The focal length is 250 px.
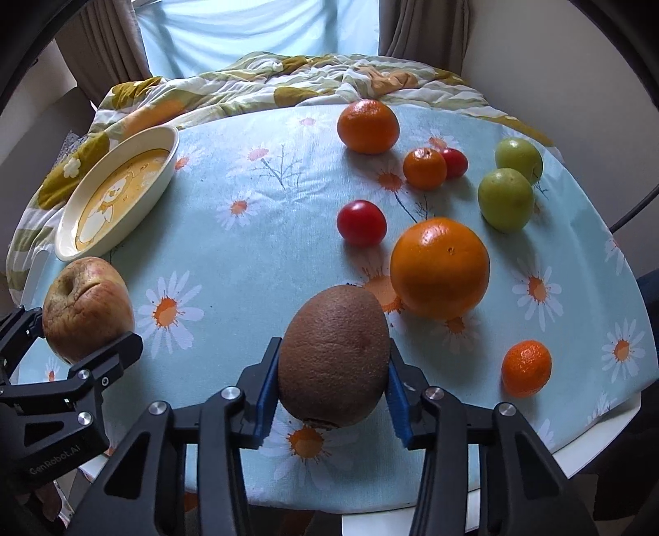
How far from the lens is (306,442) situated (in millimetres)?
119

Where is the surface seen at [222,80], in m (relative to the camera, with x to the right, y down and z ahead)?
(-0.383, -0.713, 0.623)

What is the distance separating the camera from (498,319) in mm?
146

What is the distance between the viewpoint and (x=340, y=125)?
19.5 centimetres

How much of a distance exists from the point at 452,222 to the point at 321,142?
6.51 inches

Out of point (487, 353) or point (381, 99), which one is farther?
point (381, 99)

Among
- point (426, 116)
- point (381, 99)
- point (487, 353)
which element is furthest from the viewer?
point (381, 99)

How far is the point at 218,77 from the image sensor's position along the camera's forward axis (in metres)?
0.62

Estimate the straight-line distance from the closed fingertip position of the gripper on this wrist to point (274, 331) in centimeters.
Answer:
4.1

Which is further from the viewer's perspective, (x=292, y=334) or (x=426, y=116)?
(x=426, y=116)

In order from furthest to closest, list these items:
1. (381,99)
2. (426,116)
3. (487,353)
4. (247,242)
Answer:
(381,99) > (426,116) > (247,242) > (487,353)

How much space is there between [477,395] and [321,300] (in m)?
0.12

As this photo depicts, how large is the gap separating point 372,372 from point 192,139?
0.33m

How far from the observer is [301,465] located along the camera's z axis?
11.3cm

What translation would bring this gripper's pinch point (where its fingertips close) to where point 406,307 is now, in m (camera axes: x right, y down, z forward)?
(0.047, -0.020, 0.024)

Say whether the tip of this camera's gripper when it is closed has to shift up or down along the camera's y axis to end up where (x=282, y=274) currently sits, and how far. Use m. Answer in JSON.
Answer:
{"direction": "up", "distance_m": 0.041}

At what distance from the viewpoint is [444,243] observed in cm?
11.7

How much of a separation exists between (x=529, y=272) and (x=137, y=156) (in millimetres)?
461

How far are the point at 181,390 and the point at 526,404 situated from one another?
9.08 inches

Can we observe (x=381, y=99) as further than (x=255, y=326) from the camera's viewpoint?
Yes

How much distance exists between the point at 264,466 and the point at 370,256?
0.491 feet

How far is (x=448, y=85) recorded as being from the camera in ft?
2.21

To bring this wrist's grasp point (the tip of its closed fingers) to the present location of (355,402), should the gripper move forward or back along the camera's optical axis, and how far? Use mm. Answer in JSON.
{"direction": "back", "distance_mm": 43}

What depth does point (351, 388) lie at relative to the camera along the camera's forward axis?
8.6 cm

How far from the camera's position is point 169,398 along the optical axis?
0.13 m

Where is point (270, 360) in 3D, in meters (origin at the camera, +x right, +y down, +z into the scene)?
(-0.024, 0.032, 0.097)

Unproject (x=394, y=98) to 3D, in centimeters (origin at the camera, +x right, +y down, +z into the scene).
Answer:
(20.6, -58.2, 63.3)
